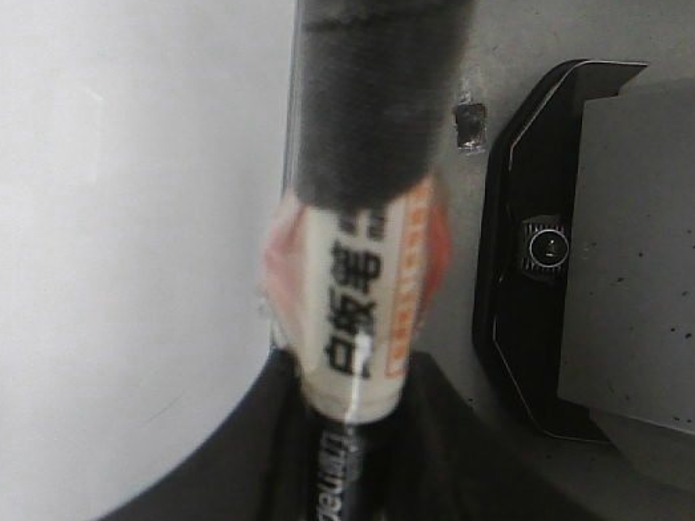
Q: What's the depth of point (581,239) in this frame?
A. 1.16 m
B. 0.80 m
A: B
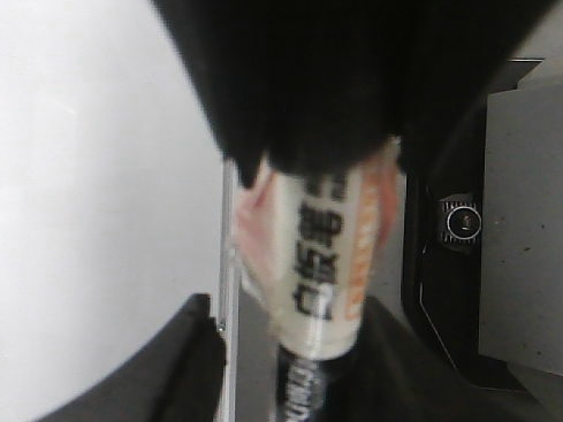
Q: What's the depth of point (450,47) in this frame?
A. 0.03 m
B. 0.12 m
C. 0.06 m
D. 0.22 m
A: C
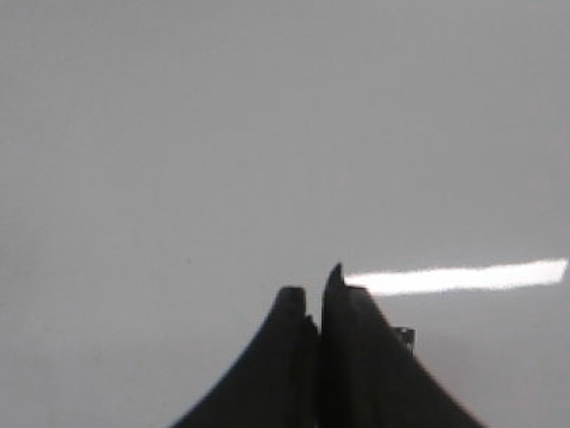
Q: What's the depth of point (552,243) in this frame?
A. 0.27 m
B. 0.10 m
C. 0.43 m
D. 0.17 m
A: C
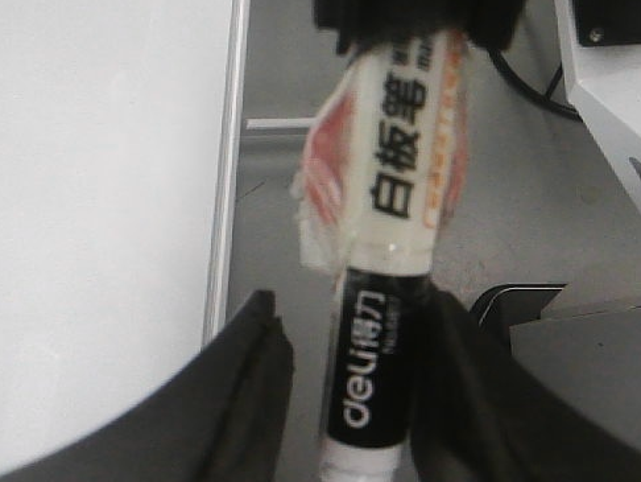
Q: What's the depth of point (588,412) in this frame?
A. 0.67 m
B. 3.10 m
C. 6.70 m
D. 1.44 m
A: A
